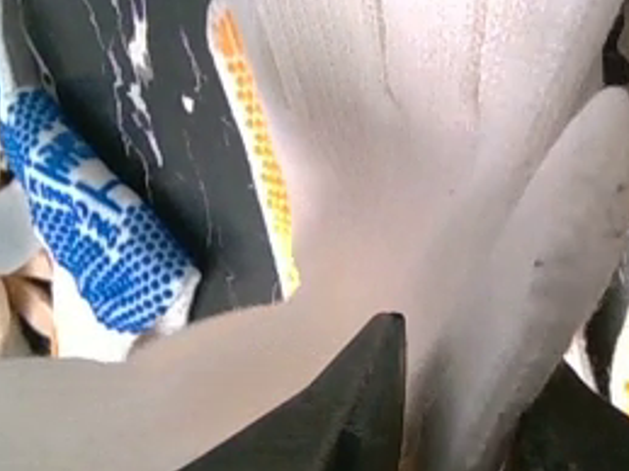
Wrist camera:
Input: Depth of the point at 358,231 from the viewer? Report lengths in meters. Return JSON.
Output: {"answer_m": 0.191}
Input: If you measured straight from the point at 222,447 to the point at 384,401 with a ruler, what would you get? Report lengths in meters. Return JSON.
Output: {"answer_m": 0.023}
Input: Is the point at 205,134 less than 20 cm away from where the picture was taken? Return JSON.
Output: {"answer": false}
